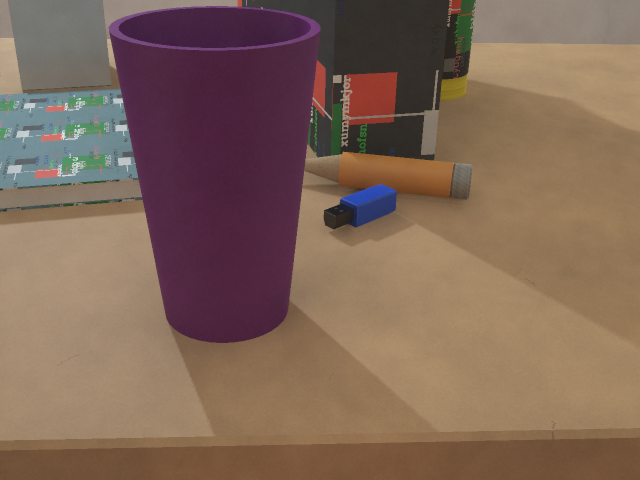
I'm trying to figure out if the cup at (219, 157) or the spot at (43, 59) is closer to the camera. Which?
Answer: cup at (219, 157)
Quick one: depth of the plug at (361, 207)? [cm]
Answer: 34.8
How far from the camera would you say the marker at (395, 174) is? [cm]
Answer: 37.9
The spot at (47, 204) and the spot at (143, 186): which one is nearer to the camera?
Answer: spot at (143, 186)
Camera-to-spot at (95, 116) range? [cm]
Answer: 45.0
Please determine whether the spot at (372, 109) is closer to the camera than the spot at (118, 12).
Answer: yep
